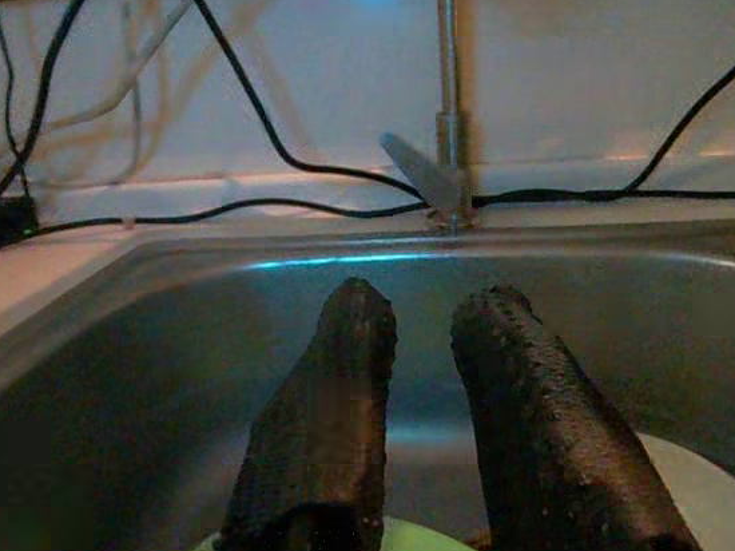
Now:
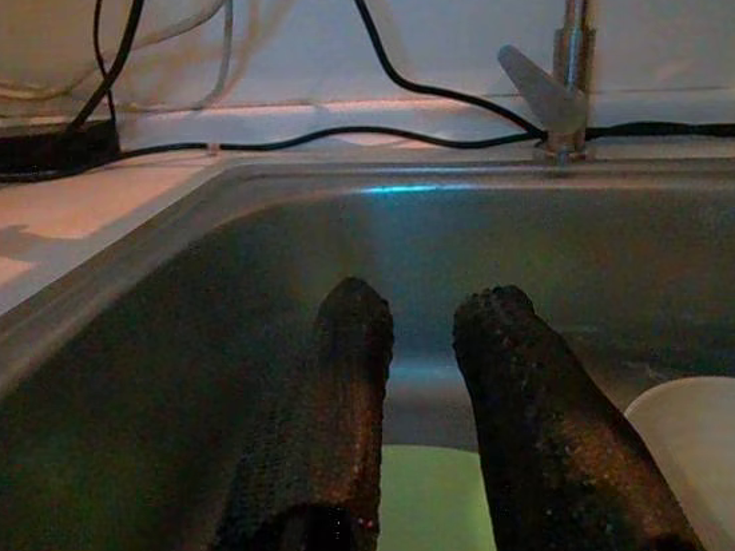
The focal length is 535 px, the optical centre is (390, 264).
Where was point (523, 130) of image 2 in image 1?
[416, 199]
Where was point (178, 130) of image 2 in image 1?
[94, 205]
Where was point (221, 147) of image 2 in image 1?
[136, 221]
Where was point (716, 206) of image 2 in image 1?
[583, 270]
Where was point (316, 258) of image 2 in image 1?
[223, 331]
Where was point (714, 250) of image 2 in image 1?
[585, 309]
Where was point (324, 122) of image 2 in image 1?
[235, 195]
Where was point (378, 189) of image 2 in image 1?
[280, 263]
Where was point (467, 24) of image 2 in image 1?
[361, 106]
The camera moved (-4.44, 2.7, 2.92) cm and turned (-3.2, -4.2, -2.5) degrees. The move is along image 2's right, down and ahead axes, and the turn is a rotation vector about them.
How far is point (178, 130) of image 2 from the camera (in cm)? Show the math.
In image 1: (94, 205)
Lens distortion: small
Without the rotation = (94, 205) rotated by (3.2, 4.2, 2.5) degrees = (145, 166)
Parallax in y = 166 - 130 = 36 px
Pixels from centre = 166 - 264 = -98 px
Depth = (focal length * move down - pixels from centre * move ahead) / parallax = (535 * 2.7 - (-98) * 2.92) / 36 = (1444.5 - (-286.16)) / 36 = 1730.66 / 36 = 48.1 cm
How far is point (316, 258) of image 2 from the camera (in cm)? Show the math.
In image 1: (223, 331)
Lens distortion: small
Without the rotation = (223, 331) rotated by (3.2, 4.2, 2.5) degrees = (264, 293)
Parallax in x = 264 - 316 = -52 px
Pixels from centre = 264 - 390 = -126 px
Depth = (focal length * move right - pixels from centre * move ahead) / parallax = (535 * (-4.44) - (-126) * 2.92) / (-52) = (-2375.4 - (-367.92)) / (-52) = -2007.48 / (-52) = 38.6 cm
